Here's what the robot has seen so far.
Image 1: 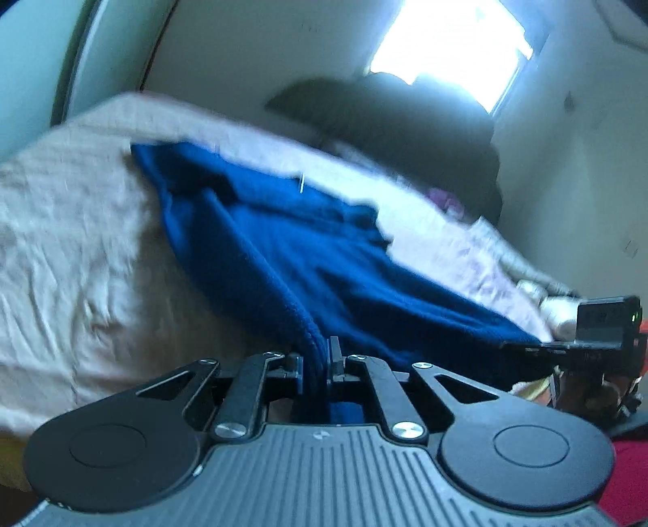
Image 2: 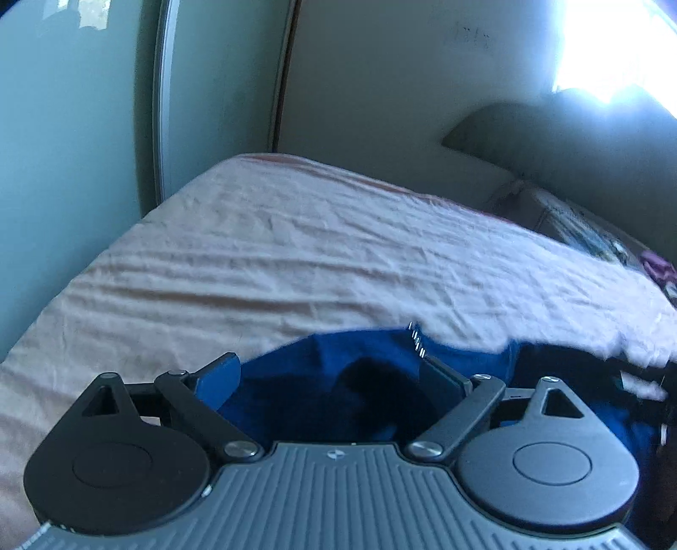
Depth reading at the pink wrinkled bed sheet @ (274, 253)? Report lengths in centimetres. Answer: 31.9 centimeters
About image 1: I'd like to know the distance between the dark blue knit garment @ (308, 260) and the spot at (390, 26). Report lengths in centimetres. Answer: 174.5 centimeters
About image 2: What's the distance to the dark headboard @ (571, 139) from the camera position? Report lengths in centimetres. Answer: 99.4 centimeters
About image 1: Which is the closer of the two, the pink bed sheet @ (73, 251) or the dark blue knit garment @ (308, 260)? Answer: The pink bed sheet
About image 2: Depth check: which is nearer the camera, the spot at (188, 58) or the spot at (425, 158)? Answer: The spot at (188, 58)
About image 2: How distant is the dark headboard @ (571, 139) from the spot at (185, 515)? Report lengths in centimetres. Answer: 157.8 centimeters
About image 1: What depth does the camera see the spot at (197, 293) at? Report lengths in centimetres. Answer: 24.0 centimeters
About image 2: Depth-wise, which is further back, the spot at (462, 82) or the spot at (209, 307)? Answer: The spot at (462, 82)
